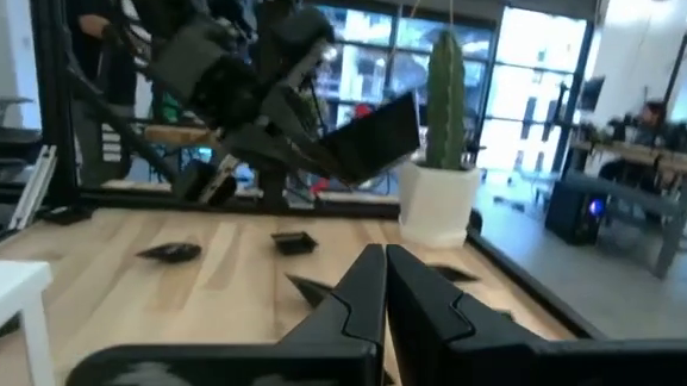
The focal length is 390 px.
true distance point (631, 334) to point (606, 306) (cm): 31
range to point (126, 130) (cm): 69
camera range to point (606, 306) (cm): 238
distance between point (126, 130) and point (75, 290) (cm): 34
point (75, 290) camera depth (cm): 45
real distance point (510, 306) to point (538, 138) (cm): 461
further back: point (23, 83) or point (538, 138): point (538, 138)
